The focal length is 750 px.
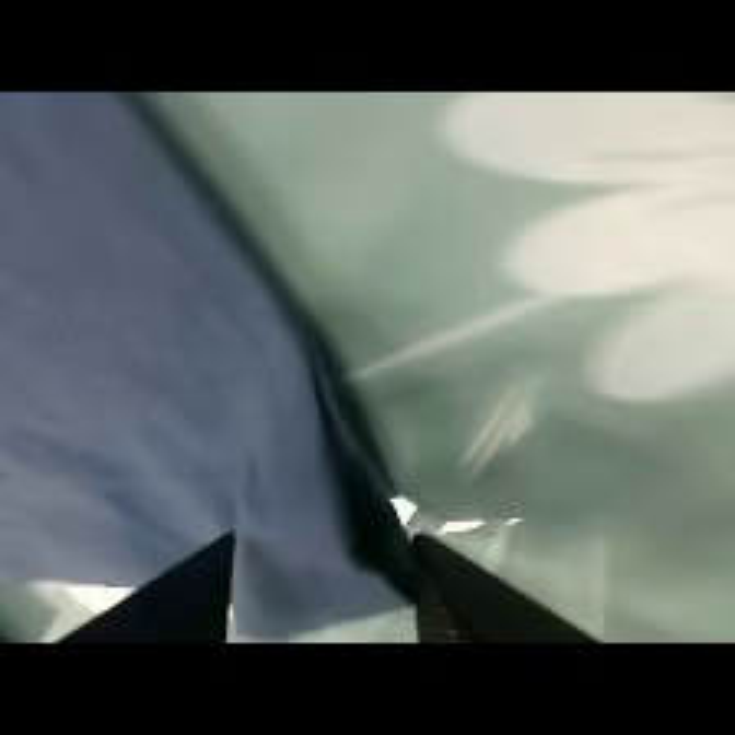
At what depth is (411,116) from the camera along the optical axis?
0.411ft

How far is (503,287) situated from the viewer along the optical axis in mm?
136

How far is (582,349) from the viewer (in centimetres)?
13.5

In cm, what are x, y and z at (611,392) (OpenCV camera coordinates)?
(5.3, -0.3, 13.7)

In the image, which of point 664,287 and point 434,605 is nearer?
point 664,287

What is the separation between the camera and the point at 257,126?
141 mm

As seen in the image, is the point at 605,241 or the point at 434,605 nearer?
the point at 605,241

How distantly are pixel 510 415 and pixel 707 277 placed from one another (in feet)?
0.154

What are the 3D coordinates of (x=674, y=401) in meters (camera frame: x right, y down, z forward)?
(0.062, -0.001, 0.132)

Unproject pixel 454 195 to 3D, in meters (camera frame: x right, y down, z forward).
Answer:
(0.023, -0.037, 0.130)

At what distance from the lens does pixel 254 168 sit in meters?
0.147

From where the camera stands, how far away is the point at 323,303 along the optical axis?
0.159m

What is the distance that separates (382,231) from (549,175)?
0.033 m

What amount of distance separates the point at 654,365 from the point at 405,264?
0.048 meters

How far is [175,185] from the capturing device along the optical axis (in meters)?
0.157

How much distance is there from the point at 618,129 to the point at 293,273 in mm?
69

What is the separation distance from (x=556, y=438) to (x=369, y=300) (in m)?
0.047

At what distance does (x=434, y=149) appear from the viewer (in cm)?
12.7

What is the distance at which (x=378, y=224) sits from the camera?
0.141 metres
